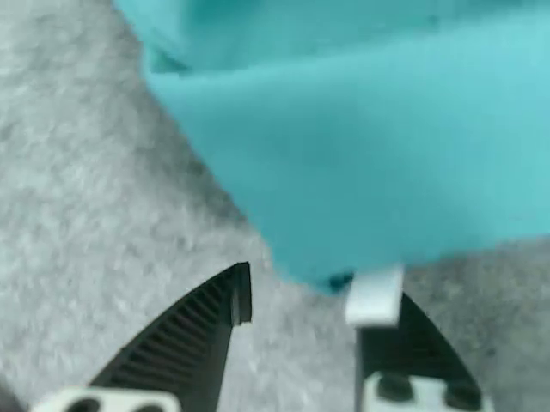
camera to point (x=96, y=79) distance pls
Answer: 5.2 inches
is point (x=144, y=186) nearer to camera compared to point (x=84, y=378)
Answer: yes
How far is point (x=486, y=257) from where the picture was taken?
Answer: 5.6 inches
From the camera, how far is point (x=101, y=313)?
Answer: 6.2 inches
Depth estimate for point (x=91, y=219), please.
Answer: 5.8 inches
